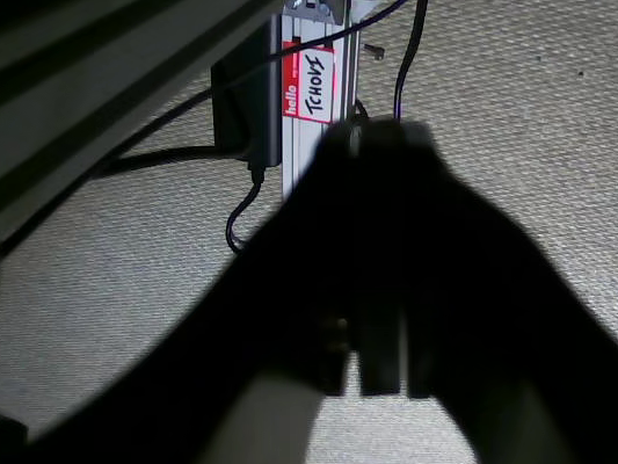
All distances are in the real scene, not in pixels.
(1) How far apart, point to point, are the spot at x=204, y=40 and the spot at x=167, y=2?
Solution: 0.038 meters
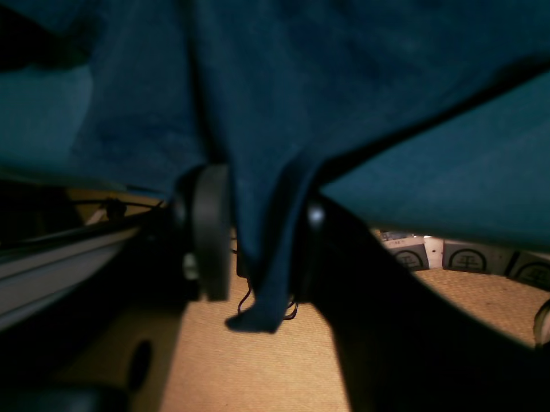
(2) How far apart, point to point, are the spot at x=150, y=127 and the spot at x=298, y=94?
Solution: 0.060 meters
